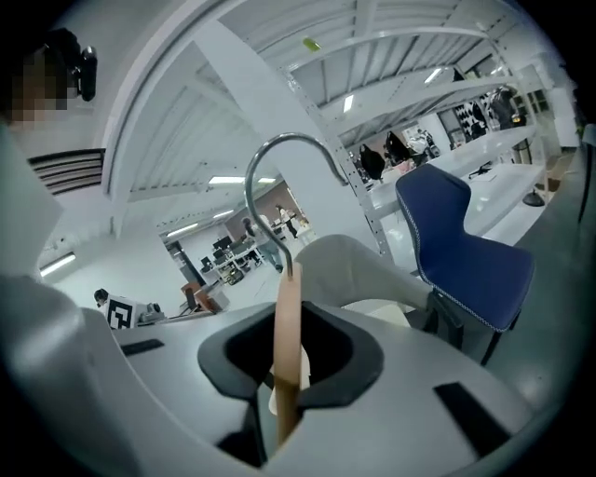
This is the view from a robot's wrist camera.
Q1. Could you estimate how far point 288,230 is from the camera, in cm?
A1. Depth: 489 cm.

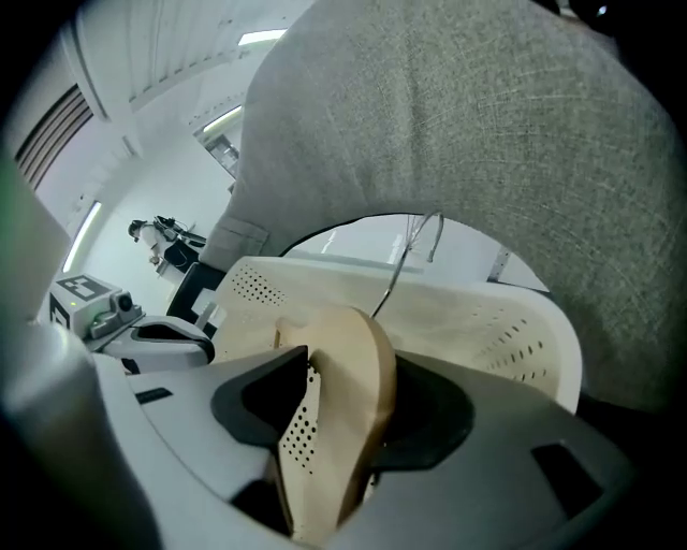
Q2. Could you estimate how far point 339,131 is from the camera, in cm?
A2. Depth: 15 cm.

